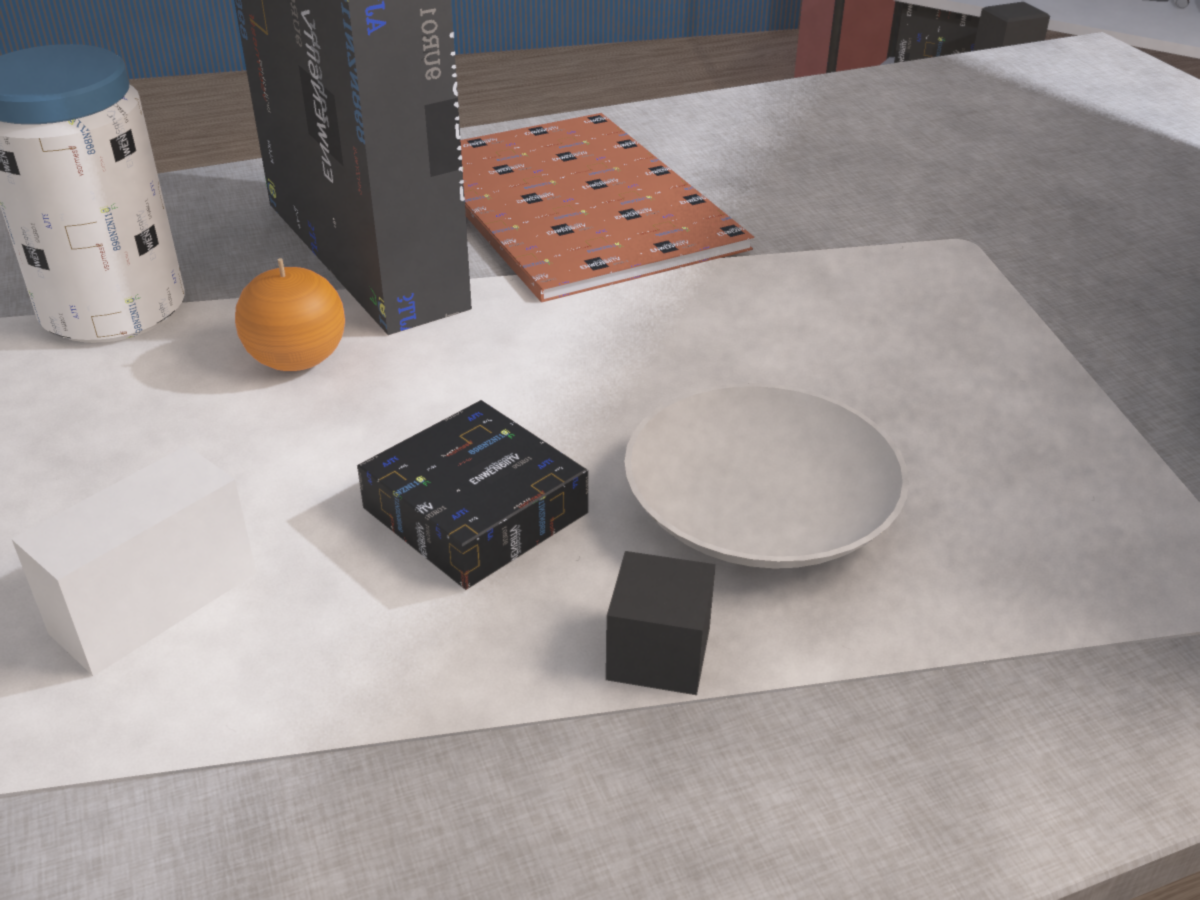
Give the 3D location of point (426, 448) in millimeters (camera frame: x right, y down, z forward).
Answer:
(-84, -1, 593)

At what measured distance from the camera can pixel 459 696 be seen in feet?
1.668

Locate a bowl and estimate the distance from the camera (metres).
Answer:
[766,474], 0.618 metres

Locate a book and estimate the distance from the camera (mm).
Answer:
(587, 207), 833 mm

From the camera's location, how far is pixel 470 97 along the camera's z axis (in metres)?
2.873

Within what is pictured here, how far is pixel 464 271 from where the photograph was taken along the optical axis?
728 mm

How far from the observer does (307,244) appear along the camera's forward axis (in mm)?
804

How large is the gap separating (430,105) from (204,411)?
20.5cm

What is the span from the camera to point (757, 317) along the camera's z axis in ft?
2.436

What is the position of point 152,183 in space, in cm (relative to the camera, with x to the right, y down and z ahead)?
(-25.2, -15.0, 69.0)

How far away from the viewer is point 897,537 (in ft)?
1.927

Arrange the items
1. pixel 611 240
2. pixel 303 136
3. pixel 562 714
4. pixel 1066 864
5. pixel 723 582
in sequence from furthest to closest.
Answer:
pixel 611 240 > pixel 303 136 > pixel 723 582 > pixel 562 714 > pixel 1066 864

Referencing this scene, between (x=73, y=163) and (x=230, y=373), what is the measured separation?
13.6cm

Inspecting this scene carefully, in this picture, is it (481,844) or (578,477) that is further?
(578,477)

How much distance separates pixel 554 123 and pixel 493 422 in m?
0.410

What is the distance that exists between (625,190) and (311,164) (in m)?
0.224

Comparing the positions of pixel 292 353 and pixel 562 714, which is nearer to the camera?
pixel 562 714

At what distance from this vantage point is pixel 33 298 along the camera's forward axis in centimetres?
70.5

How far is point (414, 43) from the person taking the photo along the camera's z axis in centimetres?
63.3
